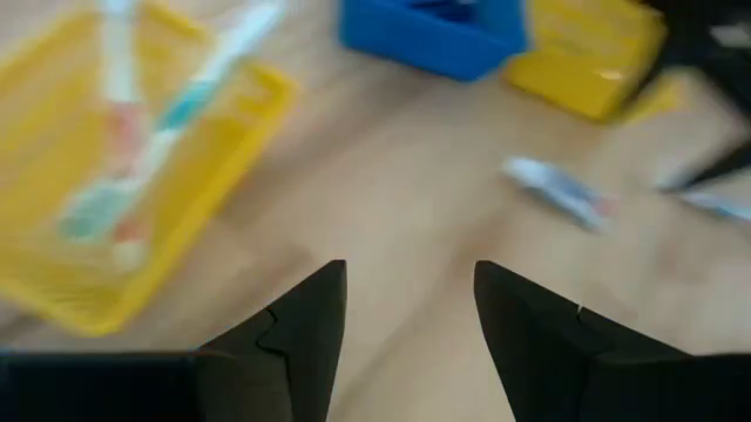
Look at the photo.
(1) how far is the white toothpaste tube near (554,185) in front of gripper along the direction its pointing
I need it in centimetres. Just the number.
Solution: 19.3
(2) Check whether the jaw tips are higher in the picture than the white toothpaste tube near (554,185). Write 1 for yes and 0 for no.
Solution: 0
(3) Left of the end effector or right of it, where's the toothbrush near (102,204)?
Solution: left
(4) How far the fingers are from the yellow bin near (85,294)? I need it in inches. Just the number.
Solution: 5.5
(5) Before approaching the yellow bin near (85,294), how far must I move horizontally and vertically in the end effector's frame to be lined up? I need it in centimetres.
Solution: left by 13.2 and down by 2.9
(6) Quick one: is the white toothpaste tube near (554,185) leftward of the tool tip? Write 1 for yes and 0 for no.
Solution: 0
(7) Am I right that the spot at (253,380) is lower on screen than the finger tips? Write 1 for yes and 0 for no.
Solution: 1
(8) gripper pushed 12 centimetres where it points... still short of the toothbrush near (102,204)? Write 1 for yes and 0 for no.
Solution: 0
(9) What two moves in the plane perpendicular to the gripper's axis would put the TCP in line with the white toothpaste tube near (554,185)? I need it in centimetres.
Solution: right by 12.8 and down by 2.5
